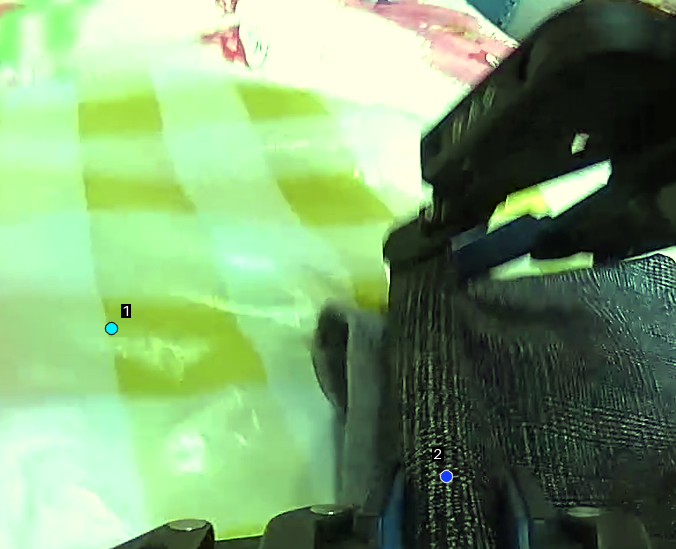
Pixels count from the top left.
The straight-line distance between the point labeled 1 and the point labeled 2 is 14.5 cm.
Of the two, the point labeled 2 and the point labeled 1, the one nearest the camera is the point labeled 2.
